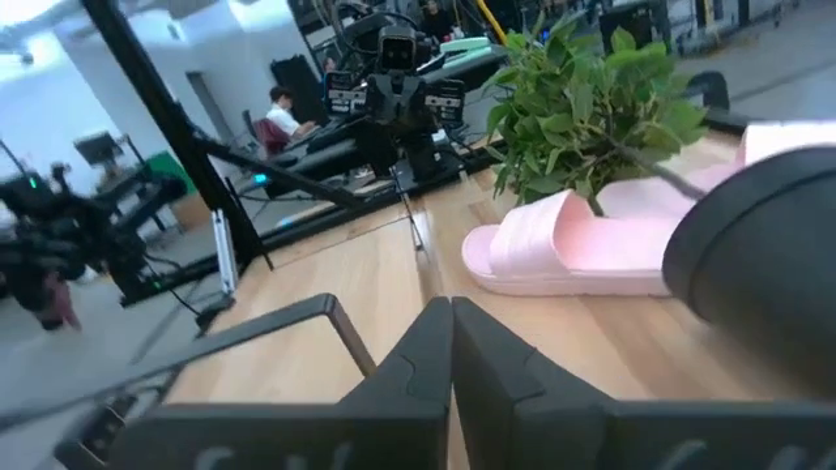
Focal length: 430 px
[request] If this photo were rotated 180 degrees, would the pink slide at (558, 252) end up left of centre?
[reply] yes
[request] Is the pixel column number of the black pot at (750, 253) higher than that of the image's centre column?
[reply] yes
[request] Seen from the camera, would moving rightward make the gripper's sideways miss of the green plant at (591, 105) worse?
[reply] no
